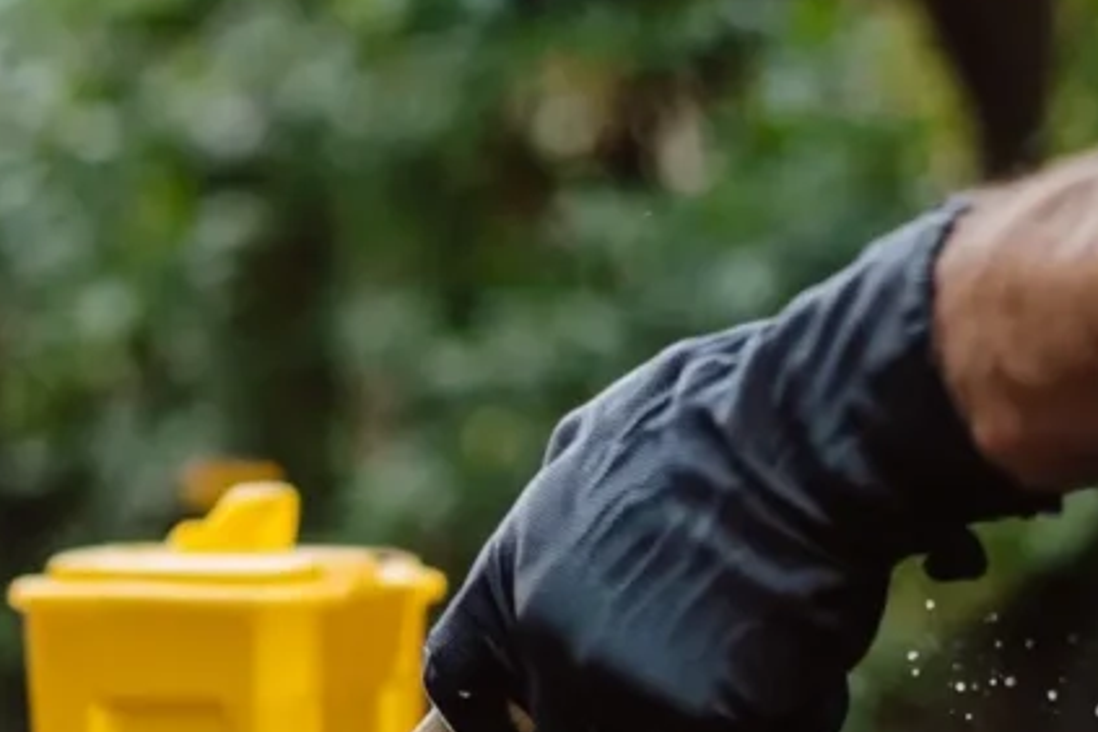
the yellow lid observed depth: 1.5m
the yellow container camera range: 1.5m
